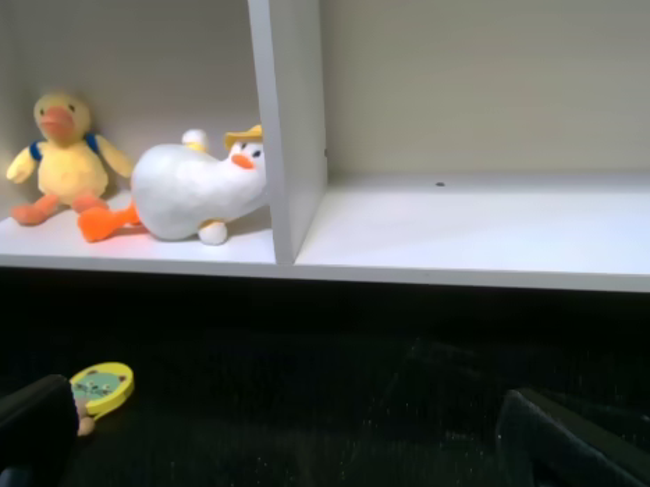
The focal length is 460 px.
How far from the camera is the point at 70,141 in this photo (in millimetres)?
422

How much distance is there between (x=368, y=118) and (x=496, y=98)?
11.8 centimetres

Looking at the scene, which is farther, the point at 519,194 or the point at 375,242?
the point at 519,194

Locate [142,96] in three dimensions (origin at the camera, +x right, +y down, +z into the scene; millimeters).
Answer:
(-188, -152, 459)

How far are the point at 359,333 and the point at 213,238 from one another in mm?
145

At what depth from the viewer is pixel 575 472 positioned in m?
0.076

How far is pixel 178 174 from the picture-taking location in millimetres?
327

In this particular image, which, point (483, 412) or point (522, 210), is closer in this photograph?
point (483, 412)

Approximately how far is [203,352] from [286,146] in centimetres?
18.7

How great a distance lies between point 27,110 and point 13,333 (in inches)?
9.05

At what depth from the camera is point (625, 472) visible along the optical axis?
0.219 ft

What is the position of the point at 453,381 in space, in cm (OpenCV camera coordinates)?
(9.1, 9.9, 33.1)

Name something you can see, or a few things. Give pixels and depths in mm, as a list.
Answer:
- white plush goose (191, 189): 326 mm
- plush duck (59, 153): 418 mm

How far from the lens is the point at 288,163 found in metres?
0.303

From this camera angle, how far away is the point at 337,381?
1.100ft

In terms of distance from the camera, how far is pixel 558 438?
8.1 cm

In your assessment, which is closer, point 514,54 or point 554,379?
point 554,379

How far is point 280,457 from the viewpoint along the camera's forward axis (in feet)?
0.917
